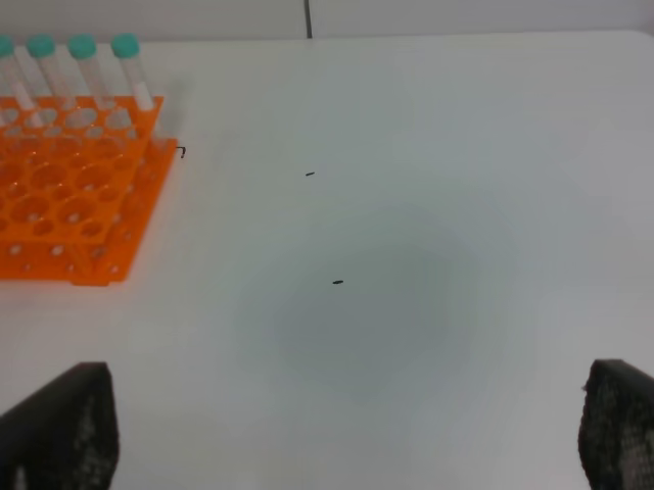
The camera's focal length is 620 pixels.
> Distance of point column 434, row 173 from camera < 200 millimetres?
Nope
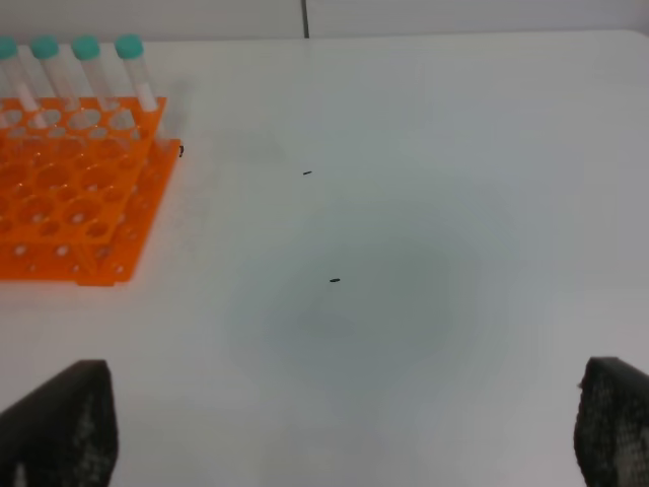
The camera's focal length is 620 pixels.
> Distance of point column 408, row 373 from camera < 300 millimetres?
Nope
